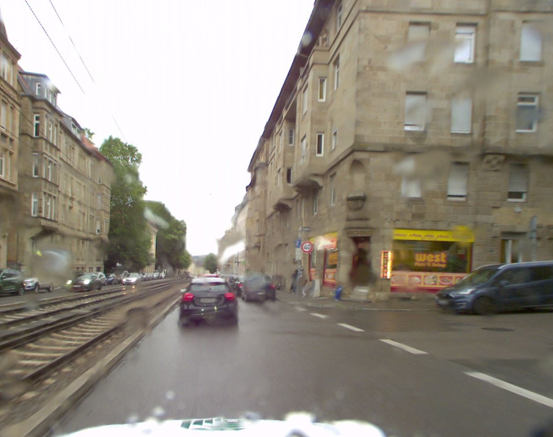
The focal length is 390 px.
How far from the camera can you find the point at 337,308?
1648 cm

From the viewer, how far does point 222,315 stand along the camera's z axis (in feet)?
35.0

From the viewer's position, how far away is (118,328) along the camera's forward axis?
961 cm

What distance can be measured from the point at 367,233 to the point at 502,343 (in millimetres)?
10828

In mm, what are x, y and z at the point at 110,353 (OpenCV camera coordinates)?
(-2873, 2278, 6072)

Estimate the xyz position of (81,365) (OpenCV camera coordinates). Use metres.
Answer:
(-3.25, 2.39, 5.74)

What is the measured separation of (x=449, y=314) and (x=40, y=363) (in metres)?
13.5

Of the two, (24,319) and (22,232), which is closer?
(24,319)

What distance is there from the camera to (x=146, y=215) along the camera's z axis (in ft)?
215

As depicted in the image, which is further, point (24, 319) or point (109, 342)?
point (24, 319)

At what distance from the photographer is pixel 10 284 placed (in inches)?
773

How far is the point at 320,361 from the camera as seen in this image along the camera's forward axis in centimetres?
659

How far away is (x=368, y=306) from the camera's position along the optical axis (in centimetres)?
1682

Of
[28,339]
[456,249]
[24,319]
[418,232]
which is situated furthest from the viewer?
[456,249]

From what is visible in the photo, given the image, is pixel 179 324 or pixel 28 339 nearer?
pixel 28 339

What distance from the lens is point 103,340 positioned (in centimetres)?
788

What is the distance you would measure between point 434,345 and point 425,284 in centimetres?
1216

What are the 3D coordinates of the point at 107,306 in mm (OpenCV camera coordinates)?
(-7480, 3792, 15692)

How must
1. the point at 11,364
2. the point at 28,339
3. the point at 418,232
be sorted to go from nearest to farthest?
the point at 11,364, the point at 28,339, the point at 418,232

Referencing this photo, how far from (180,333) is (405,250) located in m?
18.2

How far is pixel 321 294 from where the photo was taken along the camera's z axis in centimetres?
2330

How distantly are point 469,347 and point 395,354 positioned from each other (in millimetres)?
2053

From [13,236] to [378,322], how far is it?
31.7m
